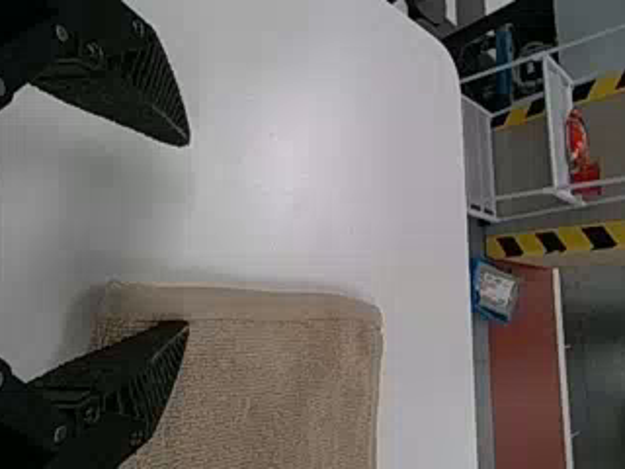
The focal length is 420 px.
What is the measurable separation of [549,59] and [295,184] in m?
1.687

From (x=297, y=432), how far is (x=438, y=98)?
298 millimetres

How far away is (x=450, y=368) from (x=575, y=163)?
4.941ft

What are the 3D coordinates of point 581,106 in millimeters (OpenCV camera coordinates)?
(1157, -553, 1718)

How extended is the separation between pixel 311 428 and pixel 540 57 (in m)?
1.707

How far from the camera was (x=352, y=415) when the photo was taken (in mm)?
254

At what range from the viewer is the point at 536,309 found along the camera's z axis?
2.284m

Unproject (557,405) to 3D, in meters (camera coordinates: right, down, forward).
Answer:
(1.407, 0.983, 2.305)

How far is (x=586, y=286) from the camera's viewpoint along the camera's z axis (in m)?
2.881

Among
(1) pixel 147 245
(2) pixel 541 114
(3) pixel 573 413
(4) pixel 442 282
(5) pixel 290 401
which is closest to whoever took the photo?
(1) pixel 147 245

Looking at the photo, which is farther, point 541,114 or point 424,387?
point 541,114

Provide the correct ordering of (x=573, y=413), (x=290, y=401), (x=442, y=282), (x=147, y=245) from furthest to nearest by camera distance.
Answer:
(x=573, y=413), (x=442, y=282), (x=290, y=401), (x=147, y=245)

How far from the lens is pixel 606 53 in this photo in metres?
1.662

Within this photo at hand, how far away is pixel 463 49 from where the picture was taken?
2067 mm

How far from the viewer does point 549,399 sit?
2.258m

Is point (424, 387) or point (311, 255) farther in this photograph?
point (424, 387)

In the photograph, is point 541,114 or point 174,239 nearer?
point 174,239

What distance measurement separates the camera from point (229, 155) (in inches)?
9.16

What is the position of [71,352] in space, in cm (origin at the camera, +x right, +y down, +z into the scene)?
(-9.5, 4.7, 17.4)

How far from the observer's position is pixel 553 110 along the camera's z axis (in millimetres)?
1480

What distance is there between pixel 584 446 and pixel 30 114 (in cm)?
326.9

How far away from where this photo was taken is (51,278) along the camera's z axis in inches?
6.86

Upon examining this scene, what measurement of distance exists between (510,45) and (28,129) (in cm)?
232.9
